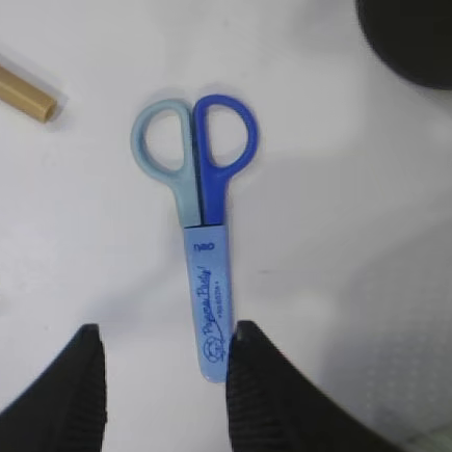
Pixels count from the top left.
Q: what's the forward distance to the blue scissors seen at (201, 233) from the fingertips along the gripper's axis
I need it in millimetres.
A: ~95 millimetres
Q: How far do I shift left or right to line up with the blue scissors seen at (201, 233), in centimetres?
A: Right by 1.7 centimetres
